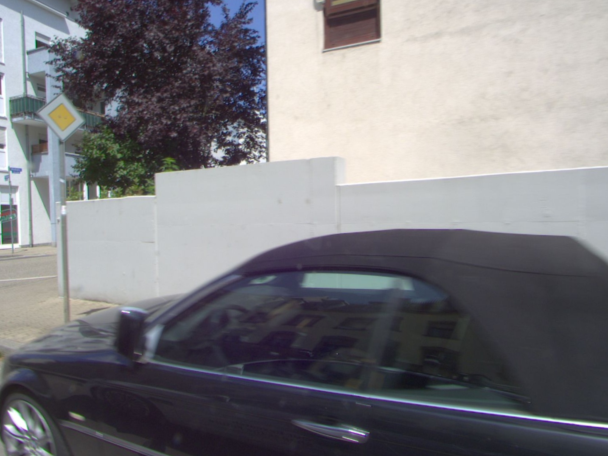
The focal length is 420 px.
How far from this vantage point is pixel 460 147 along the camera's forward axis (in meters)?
6.23

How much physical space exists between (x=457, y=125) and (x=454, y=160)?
0.50m

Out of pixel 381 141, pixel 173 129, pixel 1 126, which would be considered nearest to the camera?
pixel 381 141

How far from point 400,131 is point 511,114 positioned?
5.02ft

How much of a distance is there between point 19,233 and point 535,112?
82.2ft

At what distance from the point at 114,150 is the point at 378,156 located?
18.1ft

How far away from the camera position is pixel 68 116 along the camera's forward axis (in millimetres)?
4980

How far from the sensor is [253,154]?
1221 centimetres

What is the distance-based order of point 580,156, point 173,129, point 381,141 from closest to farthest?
point 580,156, point 381,141, point 173,129

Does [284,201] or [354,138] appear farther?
[354,138]

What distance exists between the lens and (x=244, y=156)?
11.6 meters

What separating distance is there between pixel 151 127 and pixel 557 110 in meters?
6.77

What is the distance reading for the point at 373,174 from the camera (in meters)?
6.73

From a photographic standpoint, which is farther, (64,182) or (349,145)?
(64,182)

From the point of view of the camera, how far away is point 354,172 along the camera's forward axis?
6.85 m

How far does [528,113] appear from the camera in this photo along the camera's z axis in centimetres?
590

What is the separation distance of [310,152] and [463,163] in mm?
2433

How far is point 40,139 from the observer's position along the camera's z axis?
23377 mm

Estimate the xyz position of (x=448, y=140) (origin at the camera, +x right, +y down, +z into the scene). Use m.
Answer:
(2.15, -1.25, 6.29)

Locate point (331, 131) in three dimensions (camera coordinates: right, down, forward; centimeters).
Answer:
(45, -155, 695)

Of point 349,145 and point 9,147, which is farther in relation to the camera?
point 9,147

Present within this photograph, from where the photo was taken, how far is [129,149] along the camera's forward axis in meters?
8.74

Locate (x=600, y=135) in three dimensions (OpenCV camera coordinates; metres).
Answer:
(3.86, -1.16, 5.61)
